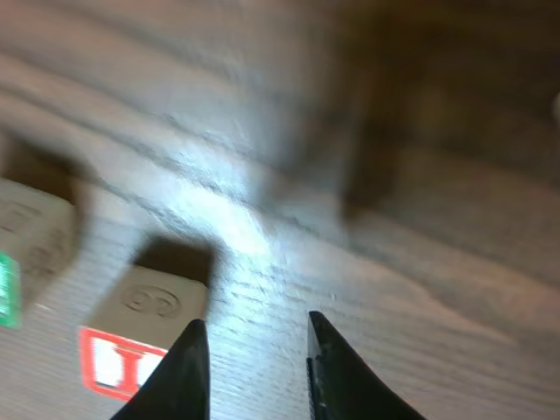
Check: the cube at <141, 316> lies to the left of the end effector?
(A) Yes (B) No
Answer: (A)
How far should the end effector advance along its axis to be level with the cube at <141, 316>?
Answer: 2.0 cm
